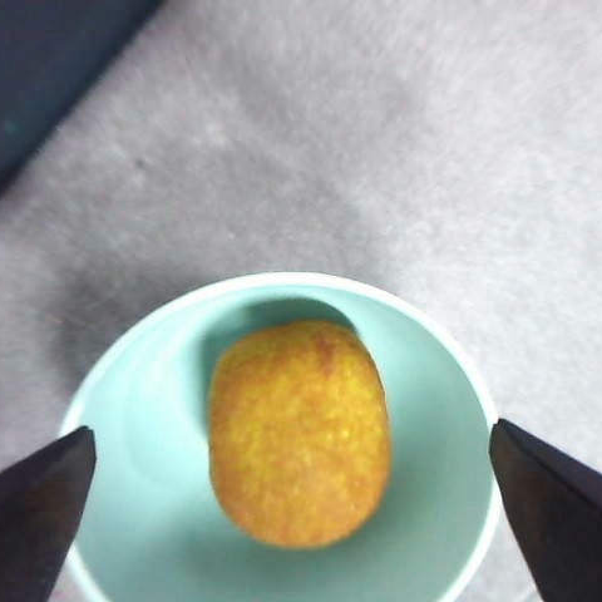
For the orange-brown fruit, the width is 5.5 cm.
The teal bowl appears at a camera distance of 18.7 cm.
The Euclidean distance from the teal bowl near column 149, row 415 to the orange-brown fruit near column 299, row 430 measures 5.6 cm.
